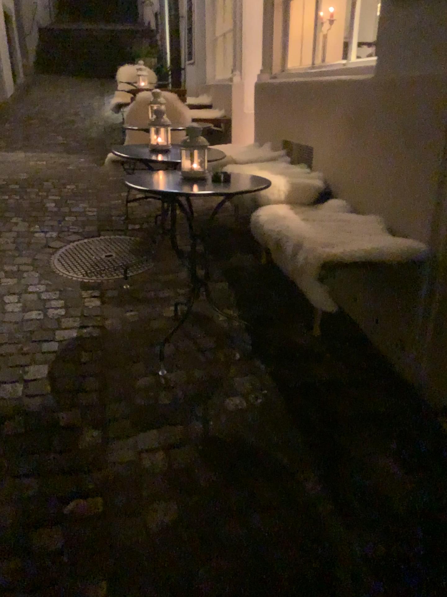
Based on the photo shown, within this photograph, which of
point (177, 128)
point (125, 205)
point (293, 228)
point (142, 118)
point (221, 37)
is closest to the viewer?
point (293, 228)

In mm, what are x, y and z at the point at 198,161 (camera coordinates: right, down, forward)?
(-100, -531, 1988)

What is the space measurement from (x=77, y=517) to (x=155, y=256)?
199 centimetres

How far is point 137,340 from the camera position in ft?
7.61

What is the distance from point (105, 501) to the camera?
4.99ft

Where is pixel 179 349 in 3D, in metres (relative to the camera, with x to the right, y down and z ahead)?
(-0.20, 0.26, 2.23)

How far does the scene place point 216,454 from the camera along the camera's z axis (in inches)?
66.5

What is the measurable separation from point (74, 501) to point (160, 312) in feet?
3.91

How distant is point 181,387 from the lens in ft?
6.57

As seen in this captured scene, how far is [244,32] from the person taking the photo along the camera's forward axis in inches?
161

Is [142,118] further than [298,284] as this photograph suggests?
Yes

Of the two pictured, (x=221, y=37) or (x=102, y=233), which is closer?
(x=102, y=233)

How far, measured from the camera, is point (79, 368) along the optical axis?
2115 mm

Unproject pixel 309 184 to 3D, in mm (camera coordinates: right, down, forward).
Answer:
(443, -548, 2496)

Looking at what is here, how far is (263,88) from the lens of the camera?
11.2 feet

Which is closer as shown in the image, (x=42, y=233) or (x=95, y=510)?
(x=95, y=510)

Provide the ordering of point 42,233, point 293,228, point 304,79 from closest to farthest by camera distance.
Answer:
point 293,228 < point 304,79 < point 42,233

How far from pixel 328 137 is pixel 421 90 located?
80 centimetres

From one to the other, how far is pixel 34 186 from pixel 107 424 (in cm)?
314

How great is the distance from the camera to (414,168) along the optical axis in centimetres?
178

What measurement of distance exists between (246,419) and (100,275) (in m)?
1.52

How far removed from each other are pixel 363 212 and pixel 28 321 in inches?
66.4

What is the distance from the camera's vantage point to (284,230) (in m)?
2.06
